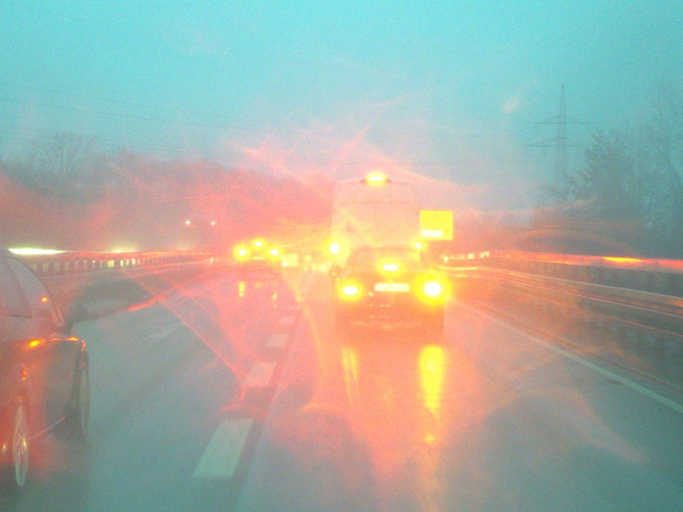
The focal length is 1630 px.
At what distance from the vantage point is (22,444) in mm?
8380

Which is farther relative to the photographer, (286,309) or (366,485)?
(286,309)

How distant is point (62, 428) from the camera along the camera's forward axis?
10.5m

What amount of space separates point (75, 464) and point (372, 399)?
14402 mm

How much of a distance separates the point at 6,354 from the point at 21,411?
28cm

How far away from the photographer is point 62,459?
31.9 ft

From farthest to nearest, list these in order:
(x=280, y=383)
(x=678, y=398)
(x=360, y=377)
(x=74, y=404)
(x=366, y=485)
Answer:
(x=360, y=377)
(x=280, y=383)
(x=678, y=398)
(x=74, y=404)
(x=366, y=485)

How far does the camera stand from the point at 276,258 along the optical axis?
6545 centimetres

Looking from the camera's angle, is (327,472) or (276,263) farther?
(276,263)

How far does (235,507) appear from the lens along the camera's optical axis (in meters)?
9.11

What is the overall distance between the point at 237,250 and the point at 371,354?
4163cm

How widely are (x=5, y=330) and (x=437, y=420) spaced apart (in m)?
16.8

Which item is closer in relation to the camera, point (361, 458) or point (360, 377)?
point (361, 458)

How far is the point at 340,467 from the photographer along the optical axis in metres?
10.6

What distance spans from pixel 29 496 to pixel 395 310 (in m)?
15.3

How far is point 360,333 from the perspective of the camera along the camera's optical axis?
79.0 ft

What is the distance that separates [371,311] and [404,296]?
535 millimetres

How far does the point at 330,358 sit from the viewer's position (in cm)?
2407

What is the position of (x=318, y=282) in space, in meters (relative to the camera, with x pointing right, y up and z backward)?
(-0.34, -0.39, -24.13)

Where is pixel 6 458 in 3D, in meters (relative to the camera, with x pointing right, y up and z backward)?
(-1.59, -0.96, -7.69)

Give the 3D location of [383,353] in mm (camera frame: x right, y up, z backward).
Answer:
(626, -1439, -24142)

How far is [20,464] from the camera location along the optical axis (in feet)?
25.4

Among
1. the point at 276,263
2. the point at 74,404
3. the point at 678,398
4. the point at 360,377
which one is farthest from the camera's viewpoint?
the point at 276,263
